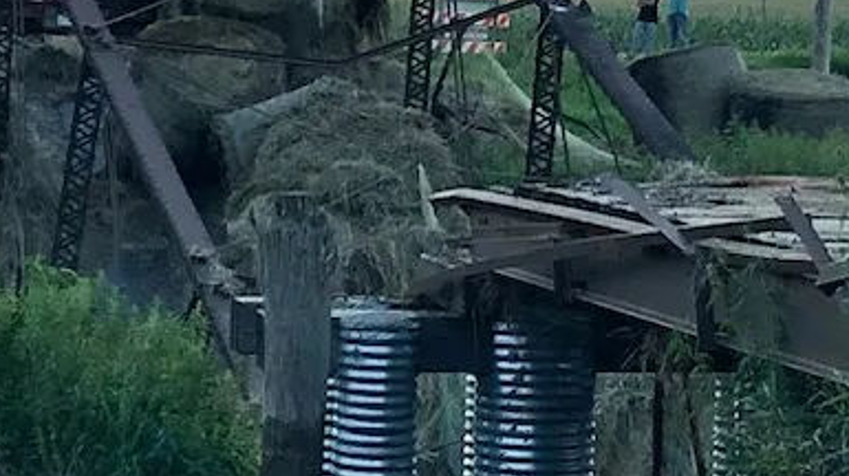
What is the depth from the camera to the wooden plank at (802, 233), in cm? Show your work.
Edge pixels: (781, 193), (826, 266)
Real span parallel to the image plane ~ 27.9 cm
Apparent span = sqrt((826 - 781)**2 + (266 - 193)**2) = 86 px
Focal length ~ 2410 px
Depth = focal length * real span / apparent span = 2410 * 27.9 / 86 = 781.8 cm
